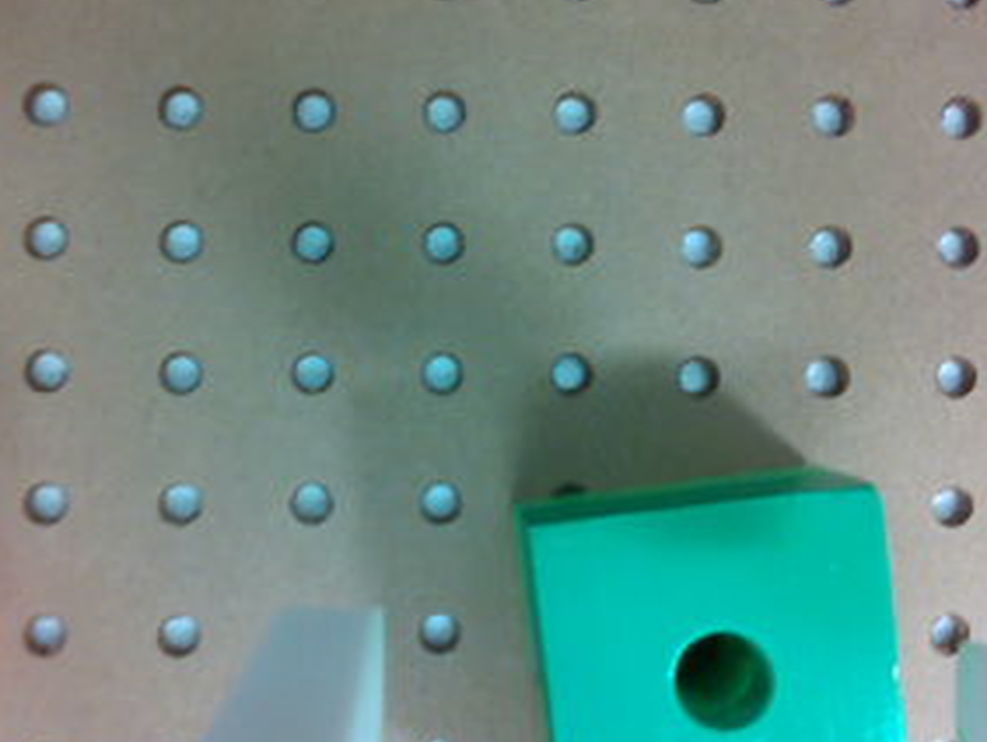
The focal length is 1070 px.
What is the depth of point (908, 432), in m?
0.21
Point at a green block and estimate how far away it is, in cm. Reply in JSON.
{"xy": [715, 631], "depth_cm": 18.3}
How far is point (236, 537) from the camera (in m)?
0.21
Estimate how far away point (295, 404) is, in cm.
20.9
